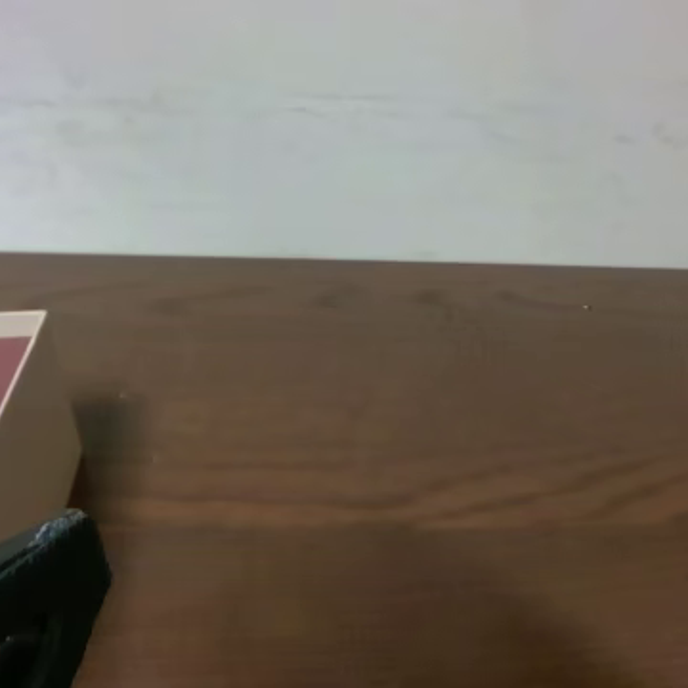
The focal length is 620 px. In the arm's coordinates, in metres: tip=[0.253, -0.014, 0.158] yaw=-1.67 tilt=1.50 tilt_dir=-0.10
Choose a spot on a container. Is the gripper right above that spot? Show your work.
Container: at (25, 430)
Spot straight below the gripper: below the picture
Offset right in the picture ≈ -0.159 m
Offset up in the picture ≈ 0.148 m
Picture right, in the arm's axes = (cos(yaw), sin(yaw)) = (cos(-1.67), sin(-1.67)) = (-0.099, -0.995)
Picture up, in the arm's axes = (-sin(yaw), cos(yaw)) = (0.995, -0.099)
Move = offset right · picture right + offset up · picture up = -0.159 · (-0.099, -0.995) + 0.148 · (0.995, -0.099) = (0.163, 0.144) m
Goal = tip + move = (0.253, -0.014) + (0.163, 0.144) = (0.416, 0.130) m
Length of the move = √(0.163² + 0.144²) = 0.217 m
Lined up (within 0.02 m)? 0.217 ≥ 0.02, so no
